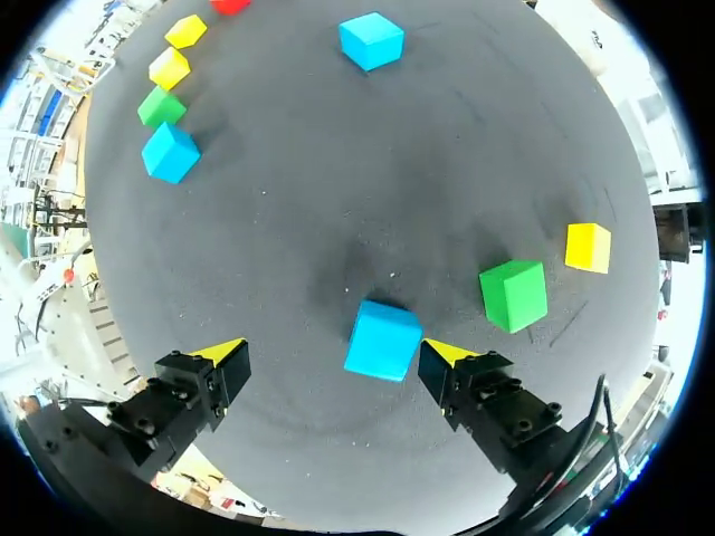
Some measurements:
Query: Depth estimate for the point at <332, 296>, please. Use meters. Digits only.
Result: 0.132
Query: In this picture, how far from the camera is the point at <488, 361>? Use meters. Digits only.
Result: 0.065
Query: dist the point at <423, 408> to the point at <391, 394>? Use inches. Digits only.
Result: 1.1
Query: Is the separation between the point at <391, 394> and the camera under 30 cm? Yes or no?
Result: yes
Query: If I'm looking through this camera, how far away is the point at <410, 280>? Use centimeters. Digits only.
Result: 12.6
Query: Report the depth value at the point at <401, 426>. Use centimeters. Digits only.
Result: 13.2
